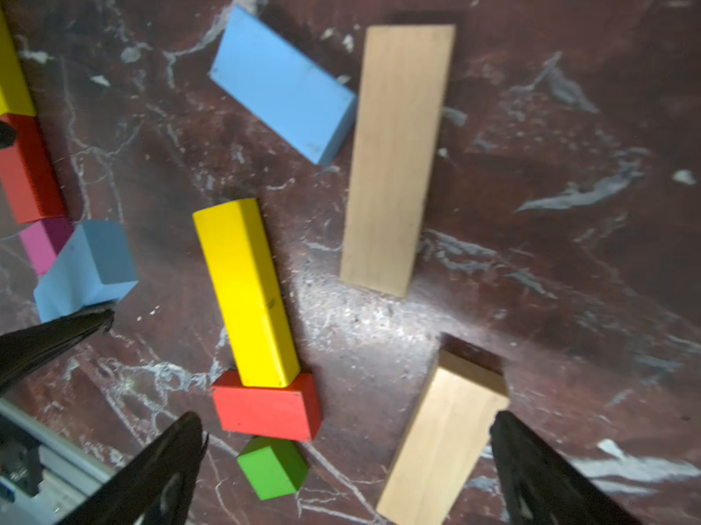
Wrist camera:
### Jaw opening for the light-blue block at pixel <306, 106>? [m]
0.029 m

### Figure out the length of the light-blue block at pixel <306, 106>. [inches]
2.5 in

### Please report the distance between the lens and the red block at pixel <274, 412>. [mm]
160 mm

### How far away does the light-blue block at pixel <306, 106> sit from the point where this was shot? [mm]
115 mm

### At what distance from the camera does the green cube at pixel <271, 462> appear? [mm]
169 mm

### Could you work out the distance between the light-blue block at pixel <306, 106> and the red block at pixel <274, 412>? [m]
0.142 m

